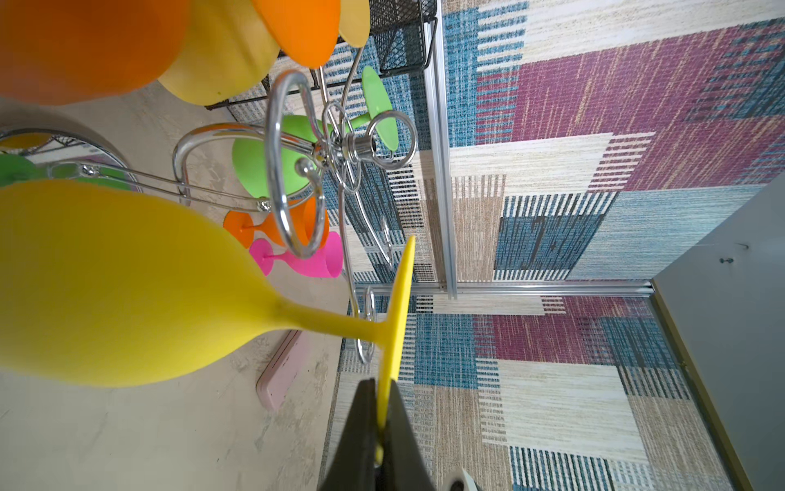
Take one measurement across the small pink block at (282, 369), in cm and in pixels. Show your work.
True size: about 6.7 cm
Endpoints: (269, 361), (295, 376)
Size in the image = sqrt((295 - 269)^2 + (376 - 361)^2) = 30 px
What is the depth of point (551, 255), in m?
0.762
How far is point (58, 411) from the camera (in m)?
0.272
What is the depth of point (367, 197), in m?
0.689
